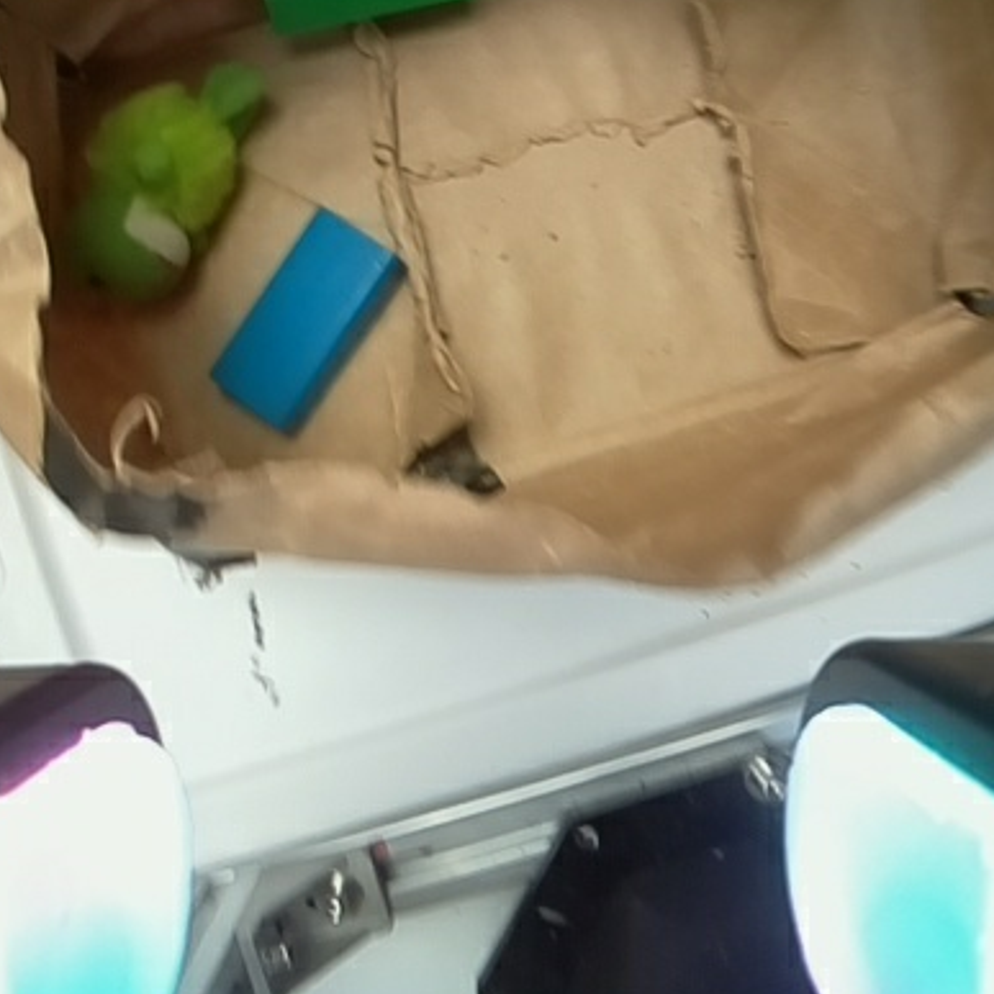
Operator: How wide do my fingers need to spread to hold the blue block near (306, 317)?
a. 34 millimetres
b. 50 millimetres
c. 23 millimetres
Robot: a.
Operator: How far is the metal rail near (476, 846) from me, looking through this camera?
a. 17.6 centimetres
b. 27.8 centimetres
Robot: b.
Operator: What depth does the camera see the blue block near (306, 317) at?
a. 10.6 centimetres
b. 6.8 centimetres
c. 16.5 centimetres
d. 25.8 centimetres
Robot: d.
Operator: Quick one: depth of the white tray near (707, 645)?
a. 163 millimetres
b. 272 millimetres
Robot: b.
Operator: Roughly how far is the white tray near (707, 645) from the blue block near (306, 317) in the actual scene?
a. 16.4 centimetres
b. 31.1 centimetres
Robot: a.
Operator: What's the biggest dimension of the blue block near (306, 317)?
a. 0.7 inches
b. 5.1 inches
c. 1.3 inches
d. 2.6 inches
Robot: d.
